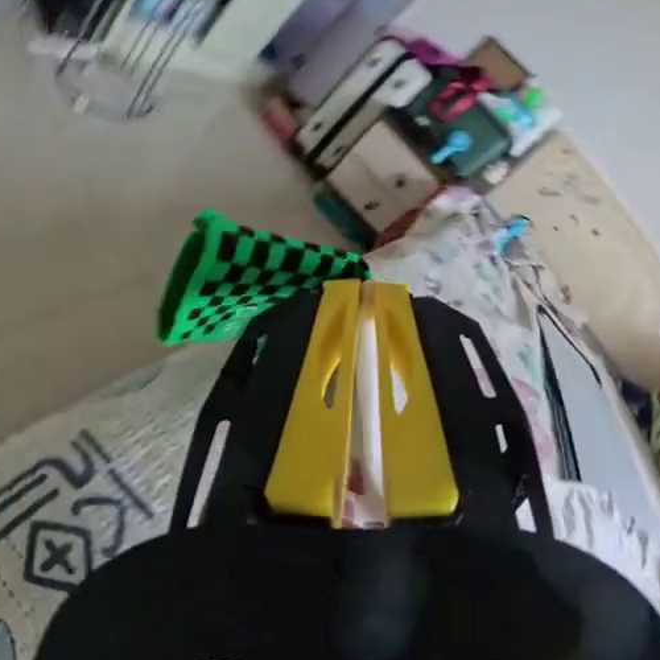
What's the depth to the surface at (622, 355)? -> approximately 2.20 metres
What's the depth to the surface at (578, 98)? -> approximately 1.69 metres
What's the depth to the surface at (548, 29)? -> approximately 1.58 metres
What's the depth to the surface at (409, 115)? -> approximately 2.02 metres
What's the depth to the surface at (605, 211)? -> approximately 1.91 metres
